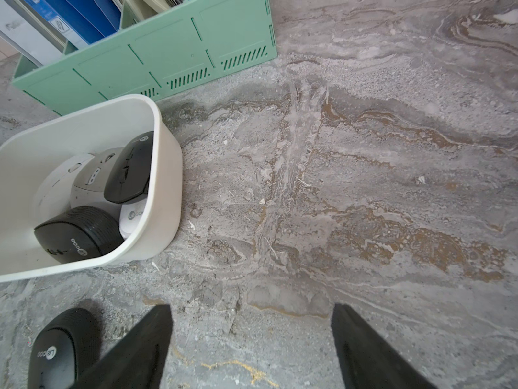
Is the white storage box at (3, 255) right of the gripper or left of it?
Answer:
Left
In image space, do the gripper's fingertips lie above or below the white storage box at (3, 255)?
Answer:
Below
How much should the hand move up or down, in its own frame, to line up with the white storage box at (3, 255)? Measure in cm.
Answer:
Down by 8.3 cm
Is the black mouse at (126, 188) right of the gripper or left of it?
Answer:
Left
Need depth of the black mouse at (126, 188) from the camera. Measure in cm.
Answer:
~21.1 cm
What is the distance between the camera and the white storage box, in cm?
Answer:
~24.6 cm
